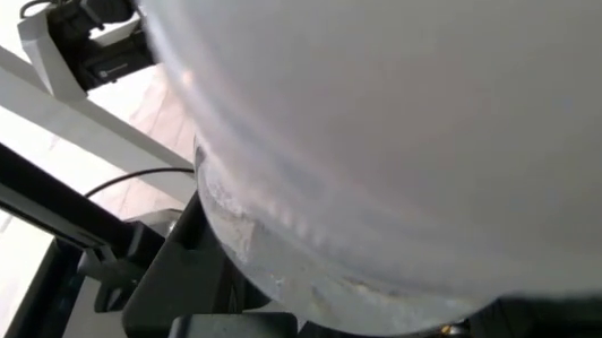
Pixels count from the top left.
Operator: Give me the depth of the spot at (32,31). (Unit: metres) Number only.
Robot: 0.459
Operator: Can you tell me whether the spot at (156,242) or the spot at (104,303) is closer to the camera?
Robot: spot at (156,242)
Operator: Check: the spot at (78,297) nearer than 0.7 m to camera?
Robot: Yes
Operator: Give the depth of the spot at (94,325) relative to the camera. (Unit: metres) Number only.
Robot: 0.414
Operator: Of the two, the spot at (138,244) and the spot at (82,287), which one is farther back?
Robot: spot at (82,287)
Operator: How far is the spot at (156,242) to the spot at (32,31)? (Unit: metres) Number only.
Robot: 0.326
